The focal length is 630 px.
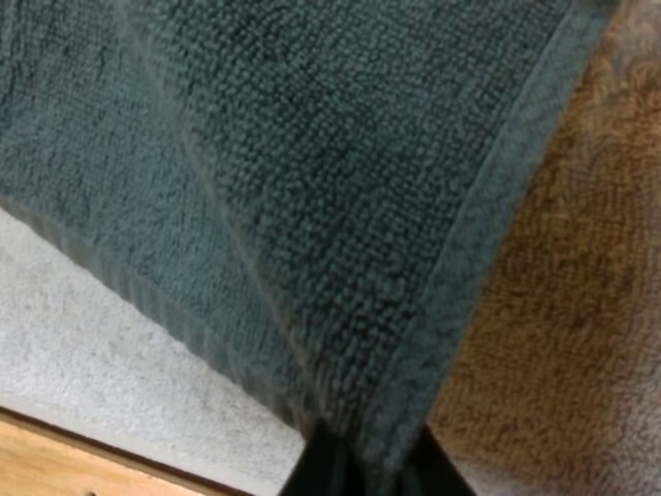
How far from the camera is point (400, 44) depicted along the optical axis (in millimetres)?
137

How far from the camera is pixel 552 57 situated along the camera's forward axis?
5.46 inches

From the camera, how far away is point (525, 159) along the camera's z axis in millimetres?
138

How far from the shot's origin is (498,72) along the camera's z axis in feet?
0.452

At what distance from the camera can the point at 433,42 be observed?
13.7 centimetres

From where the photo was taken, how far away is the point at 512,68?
0.452 ft

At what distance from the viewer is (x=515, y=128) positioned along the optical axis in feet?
0.452

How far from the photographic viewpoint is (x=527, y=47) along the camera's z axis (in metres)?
0.138

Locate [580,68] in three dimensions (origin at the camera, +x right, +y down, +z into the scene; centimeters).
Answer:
(5.4, -4.2, 14.0)

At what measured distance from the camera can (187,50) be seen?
0.458 feet
